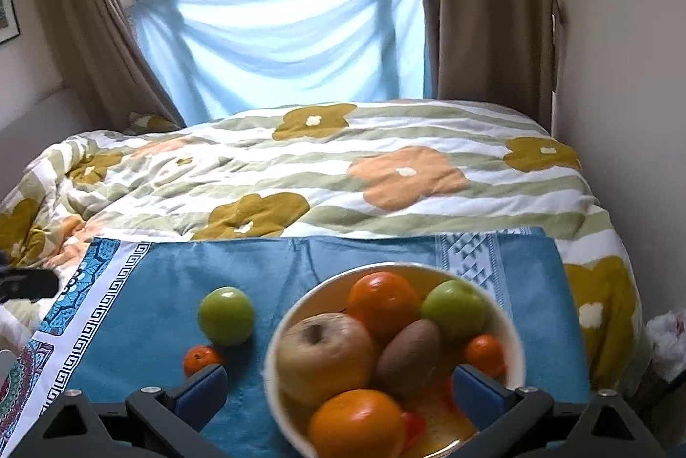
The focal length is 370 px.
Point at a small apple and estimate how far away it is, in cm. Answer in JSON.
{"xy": [455, 306], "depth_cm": 27.8}
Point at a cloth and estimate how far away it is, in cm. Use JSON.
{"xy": [233, 48], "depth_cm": 136.7}
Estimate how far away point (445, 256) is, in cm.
39.0
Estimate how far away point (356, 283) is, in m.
0.312
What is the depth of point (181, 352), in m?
0.347
